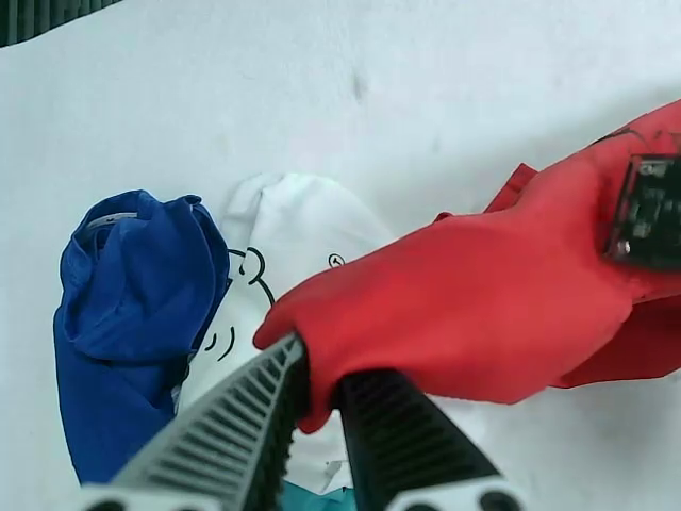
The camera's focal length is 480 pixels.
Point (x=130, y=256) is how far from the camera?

Somewhere near 0.331 meters.

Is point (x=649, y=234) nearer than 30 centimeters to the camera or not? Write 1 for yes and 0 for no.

1

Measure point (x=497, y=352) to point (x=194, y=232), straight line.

Just about 0.224 meters.

